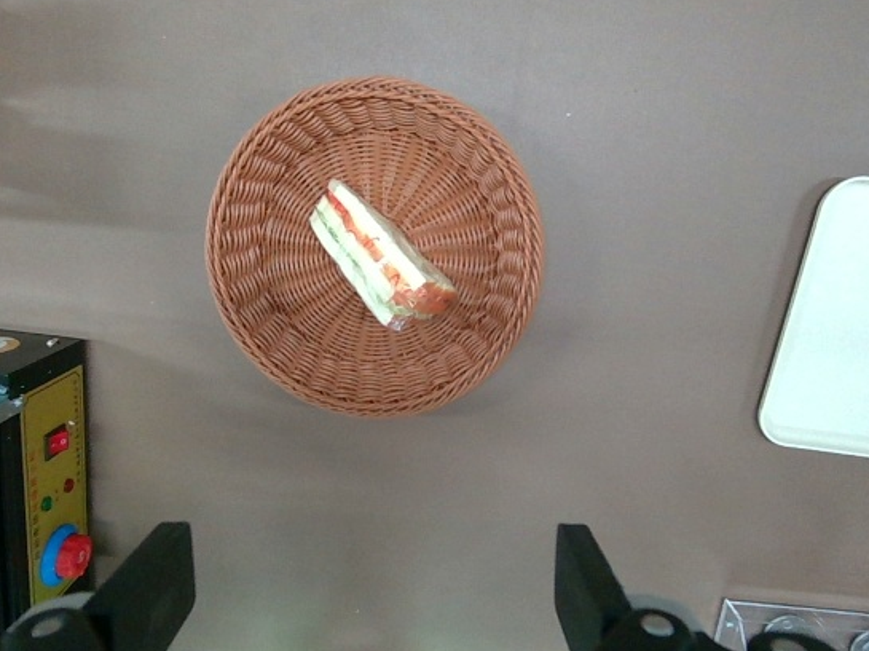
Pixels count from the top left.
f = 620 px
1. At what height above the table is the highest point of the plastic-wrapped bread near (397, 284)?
13.0 cm
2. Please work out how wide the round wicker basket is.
29.0 cm
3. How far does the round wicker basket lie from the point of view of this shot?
55.2 cm
